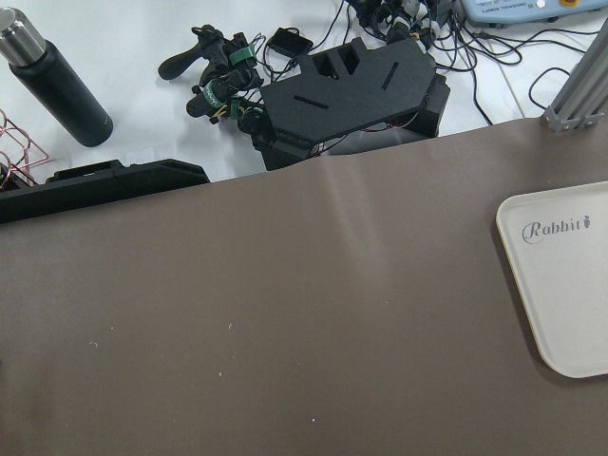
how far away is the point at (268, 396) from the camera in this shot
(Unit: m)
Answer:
0.499 m
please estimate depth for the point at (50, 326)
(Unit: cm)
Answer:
55.0 cm
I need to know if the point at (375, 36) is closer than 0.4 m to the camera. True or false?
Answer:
False
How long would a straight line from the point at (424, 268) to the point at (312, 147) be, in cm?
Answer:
22.0 cm
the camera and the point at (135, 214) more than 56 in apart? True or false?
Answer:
False
